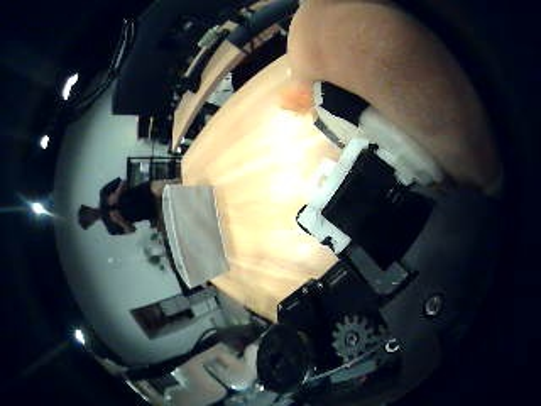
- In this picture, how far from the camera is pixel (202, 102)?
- 14.8 inches
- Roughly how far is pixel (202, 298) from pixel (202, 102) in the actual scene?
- 133.7 inches
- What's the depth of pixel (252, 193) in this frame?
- 12.2 inches
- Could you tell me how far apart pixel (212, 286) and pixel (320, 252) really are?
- 129.7 inches
